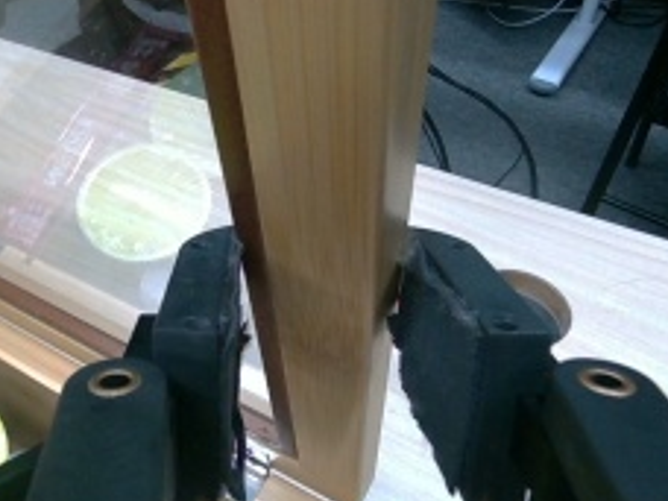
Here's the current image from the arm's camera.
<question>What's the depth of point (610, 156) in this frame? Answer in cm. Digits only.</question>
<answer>103.6</answer>
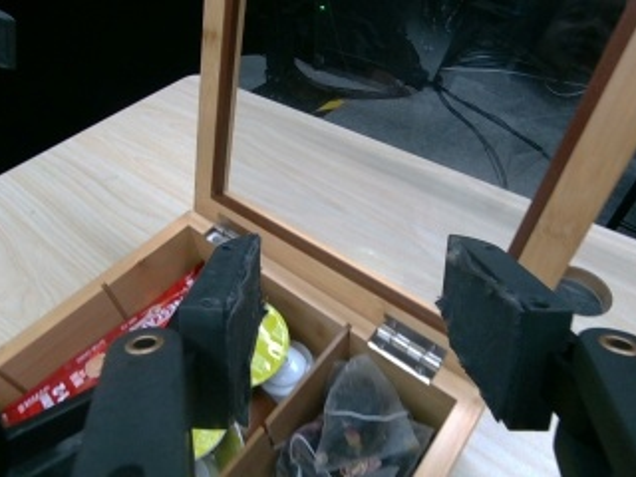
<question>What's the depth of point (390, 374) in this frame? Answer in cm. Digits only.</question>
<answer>24.0</answer>
